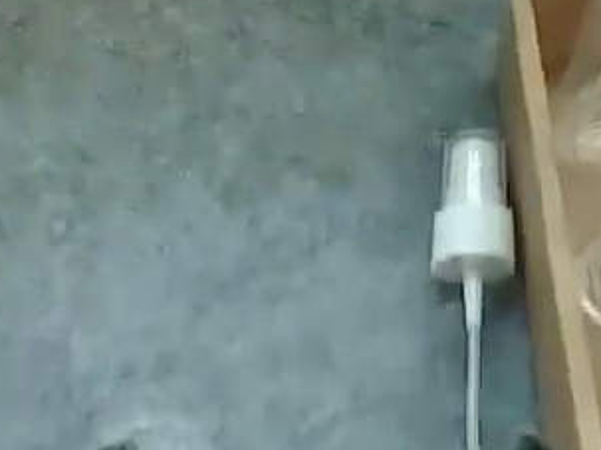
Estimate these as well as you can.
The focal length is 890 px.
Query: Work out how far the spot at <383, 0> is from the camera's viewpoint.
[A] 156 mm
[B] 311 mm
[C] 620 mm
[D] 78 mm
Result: B
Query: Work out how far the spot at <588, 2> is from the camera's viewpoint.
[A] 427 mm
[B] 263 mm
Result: B
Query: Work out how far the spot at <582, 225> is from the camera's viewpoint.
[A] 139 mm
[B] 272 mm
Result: B
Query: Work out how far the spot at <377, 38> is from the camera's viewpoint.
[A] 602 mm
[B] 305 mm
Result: B
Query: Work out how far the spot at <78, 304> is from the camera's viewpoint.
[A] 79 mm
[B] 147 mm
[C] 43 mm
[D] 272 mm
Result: D
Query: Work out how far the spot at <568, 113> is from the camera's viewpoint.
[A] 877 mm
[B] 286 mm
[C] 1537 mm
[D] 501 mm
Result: B
